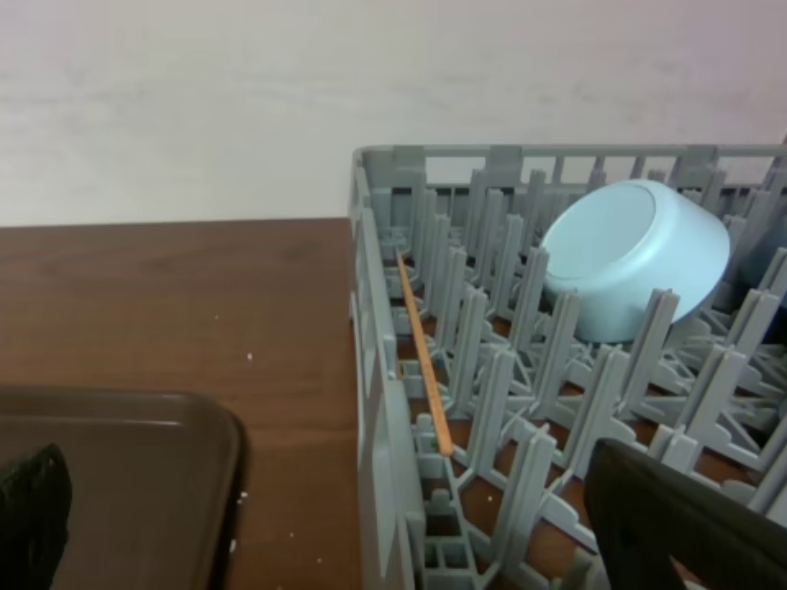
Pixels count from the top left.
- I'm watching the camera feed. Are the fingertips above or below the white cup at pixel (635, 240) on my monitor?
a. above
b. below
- b
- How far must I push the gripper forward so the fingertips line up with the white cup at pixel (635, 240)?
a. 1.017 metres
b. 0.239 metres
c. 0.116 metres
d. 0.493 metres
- b
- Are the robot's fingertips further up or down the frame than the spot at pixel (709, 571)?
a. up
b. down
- a
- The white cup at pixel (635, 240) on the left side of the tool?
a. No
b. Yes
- a
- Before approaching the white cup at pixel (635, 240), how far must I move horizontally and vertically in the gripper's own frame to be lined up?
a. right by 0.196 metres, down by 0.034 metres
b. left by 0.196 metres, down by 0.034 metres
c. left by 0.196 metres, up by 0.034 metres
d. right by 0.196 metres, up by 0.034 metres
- a
